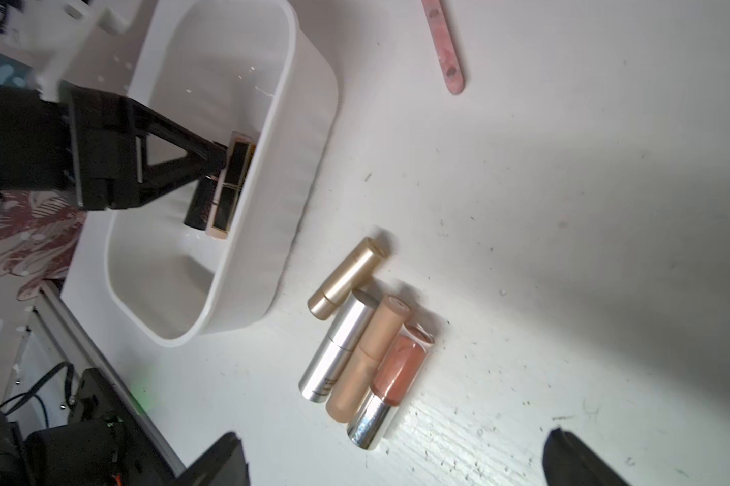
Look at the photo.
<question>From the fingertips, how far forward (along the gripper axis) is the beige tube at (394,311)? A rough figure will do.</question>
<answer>That'd be 11 centimetres.</answer>
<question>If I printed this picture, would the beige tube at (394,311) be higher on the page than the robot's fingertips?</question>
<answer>Yes.</answer>
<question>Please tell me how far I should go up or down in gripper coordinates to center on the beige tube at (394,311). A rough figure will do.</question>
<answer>You'd move 4 centimetres down.</answer>
